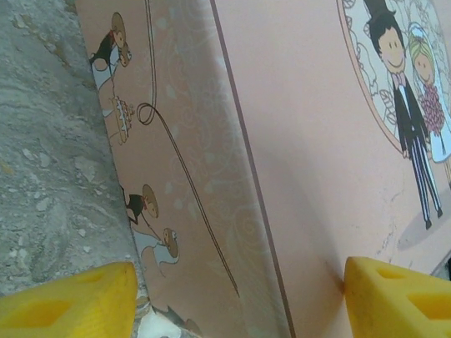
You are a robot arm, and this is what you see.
In the photo, the pink tin at [295, 121] is found to the right of the gripper.
Along where the gripper points, the separation between its tips and the pink tin at [295, 121] is 0.015 m.
